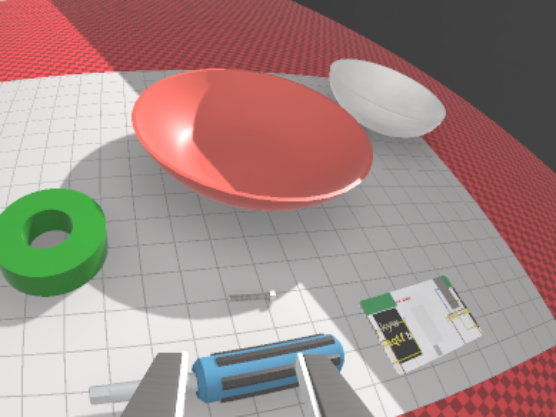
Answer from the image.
additional distance the bowl at (252, 139) beyond the bolt at (262, 296) - 4.6 inches
range to point (429, 229) - 12.5 inches
the screwdriver at (239, 372) camera range - 6.7 inches
the card at (420, 323) z distance from camera - 9.6 inches
point (310, 237) depth value - 10.9 inches
